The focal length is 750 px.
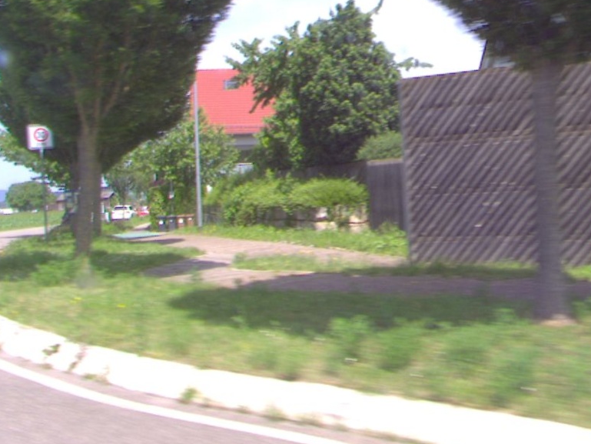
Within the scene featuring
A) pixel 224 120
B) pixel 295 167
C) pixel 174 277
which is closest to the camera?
pixel 174 277

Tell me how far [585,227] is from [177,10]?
665cm

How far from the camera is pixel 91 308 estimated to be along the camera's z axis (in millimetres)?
8803

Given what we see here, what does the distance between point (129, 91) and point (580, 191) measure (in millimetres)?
6754

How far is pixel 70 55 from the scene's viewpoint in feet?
34.4

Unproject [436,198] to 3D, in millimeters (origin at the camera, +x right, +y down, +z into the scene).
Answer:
(2156, -329, 11481)

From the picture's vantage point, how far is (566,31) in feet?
18.3

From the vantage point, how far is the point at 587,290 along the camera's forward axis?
27.5 ft

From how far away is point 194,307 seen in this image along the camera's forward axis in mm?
8526

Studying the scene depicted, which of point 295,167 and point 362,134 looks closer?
point 362,134

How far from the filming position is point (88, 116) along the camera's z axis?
38.1ft

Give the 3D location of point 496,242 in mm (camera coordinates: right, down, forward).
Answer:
(2955, 306, 10891)

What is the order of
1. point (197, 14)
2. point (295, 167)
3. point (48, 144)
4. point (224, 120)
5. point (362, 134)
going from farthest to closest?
point (224, 120)
point (295, 167)
point (48, 144)
point (362, 134)
point (197, 14)

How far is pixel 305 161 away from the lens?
86.0 feet

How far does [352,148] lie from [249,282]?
11.6 m

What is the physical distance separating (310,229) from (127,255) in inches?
215

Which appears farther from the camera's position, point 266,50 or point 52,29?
point 266,50

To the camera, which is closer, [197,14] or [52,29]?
[52,29]

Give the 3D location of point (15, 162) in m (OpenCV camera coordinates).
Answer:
(-15.91, -3.47, 49.02)

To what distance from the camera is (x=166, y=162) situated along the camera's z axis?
47.1 meters

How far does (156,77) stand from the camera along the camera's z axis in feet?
38.7

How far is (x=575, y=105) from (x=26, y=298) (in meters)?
7.26

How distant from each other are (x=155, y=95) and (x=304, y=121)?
11998 mm
